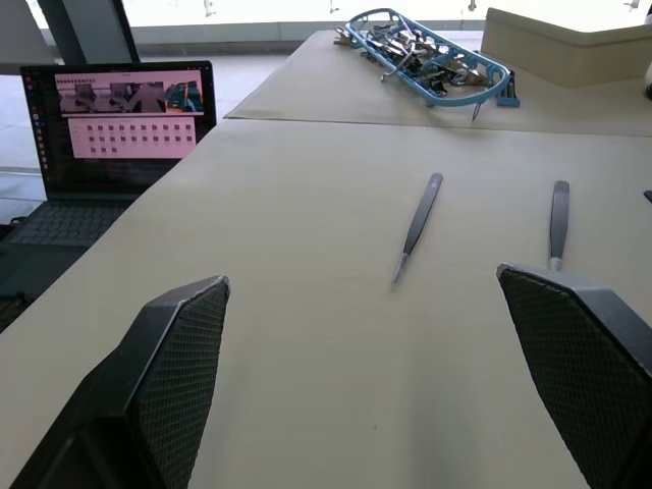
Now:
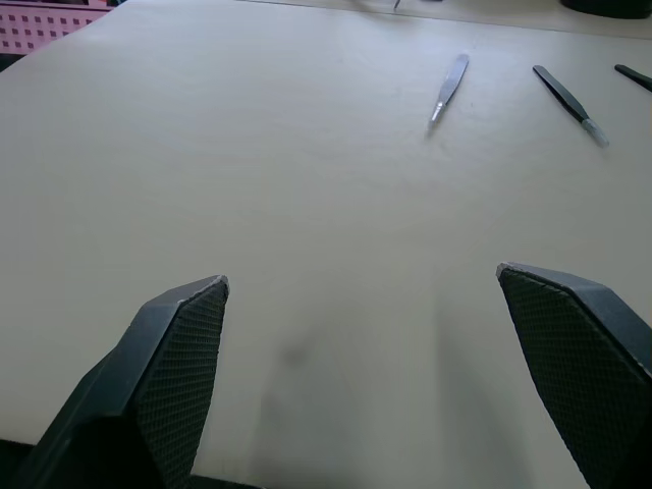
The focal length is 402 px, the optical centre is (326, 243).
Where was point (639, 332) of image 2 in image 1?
on the gripper
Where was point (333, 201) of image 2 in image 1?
[460, 392]
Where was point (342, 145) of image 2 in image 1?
[455, 307]
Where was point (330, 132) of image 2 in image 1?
[439, 289]
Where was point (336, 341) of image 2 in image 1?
out of view
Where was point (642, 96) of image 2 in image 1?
out of view
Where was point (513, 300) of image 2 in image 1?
on the gripper
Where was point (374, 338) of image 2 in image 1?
out of view
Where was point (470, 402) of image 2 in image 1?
out of view
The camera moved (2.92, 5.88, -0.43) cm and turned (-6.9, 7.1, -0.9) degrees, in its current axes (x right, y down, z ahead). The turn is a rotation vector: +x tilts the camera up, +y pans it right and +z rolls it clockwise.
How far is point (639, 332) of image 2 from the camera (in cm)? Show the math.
In image 1: it moves with the camera, so can't triangulate
Depth ~ 6.3 cm
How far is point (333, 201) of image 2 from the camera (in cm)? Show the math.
In image 1: (460, 392)
Lens distortion: small
With the camera's turn undone = (460, 392) rotated by (6.9, -7.1, 0.9) degrees = (401, 337)
Disparity in y = 337 - 201 = 136 px
Pixels from centre = 337 - 243 = 94 px
Depth = (focal length * move down - pixels from centre * move ahead) / disparity = (402 * 5.88 - 94 * (-0.43)) / 136 = (2363.76 - (-40.42)) / 136 = 2404.18 / 136 = 17.7 cm
